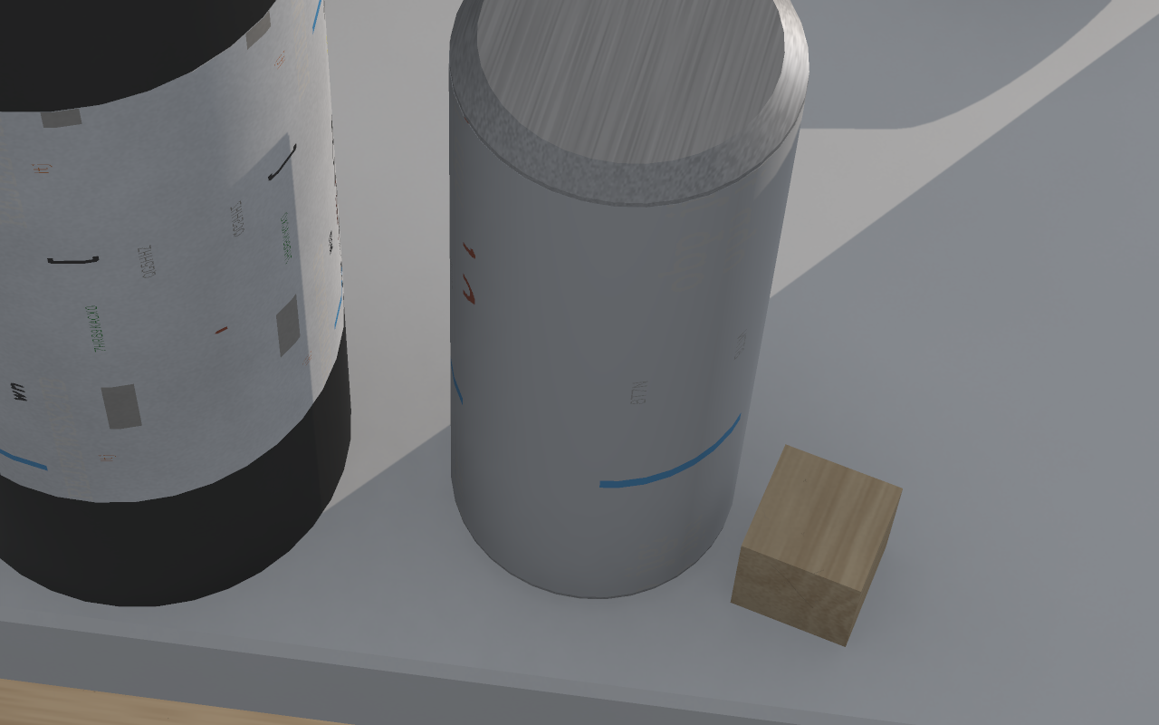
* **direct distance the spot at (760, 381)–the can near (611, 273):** 12.7 centimeters
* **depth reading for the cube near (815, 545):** 47.9 centimeters
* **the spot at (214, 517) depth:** 47.1 centimeters
